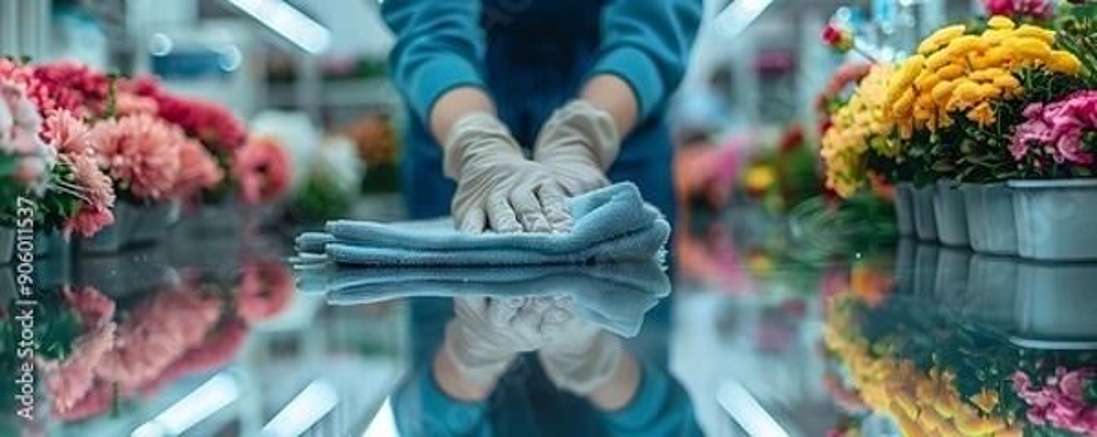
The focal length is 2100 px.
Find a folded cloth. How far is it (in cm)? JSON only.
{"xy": [447, 245], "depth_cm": 177.1}
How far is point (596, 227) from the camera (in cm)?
176.6
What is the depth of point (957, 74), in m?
1.87
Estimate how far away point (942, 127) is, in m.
1.89
